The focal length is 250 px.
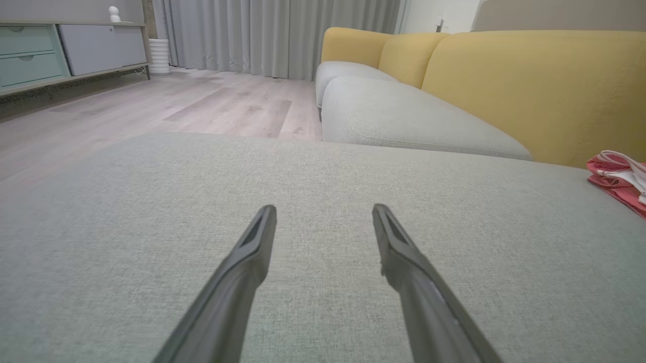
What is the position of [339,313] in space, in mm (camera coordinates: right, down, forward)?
(11, 82, 166)

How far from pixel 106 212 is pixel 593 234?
20.21 inches

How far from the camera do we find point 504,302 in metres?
0.183

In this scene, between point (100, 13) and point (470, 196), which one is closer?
point (470, 196)

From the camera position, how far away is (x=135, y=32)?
2197 millimetres

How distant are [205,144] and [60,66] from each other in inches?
82.49

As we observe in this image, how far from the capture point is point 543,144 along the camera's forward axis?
27.64 inches

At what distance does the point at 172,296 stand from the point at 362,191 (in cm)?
20.6

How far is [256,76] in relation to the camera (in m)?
3.348

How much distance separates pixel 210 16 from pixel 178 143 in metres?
3.775

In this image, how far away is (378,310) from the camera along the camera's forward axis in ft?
0.556

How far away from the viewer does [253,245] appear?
8.2cm

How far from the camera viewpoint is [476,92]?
1.033m

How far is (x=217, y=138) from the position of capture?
41.5cm

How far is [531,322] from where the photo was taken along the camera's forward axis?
0.565 ft

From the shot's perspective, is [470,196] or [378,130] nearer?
[470,196]

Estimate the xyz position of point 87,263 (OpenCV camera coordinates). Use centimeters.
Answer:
(-17.7, 5.3, 17.6)

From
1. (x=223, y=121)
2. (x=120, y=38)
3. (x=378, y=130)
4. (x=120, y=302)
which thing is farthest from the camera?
(x=120, y=38)

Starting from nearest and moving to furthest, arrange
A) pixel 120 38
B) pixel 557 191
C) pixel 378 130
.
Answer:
pixel 557 191
pixel 378 130
pixel 120 38

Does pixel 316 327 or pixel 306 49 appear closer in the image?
pixel 316 327

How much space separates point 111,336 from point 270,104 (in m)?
2.205

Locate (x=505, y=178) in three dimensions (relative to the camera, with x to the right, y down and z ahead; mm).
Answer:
(274, -22, 362)

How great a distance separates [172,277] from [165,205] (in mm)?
92
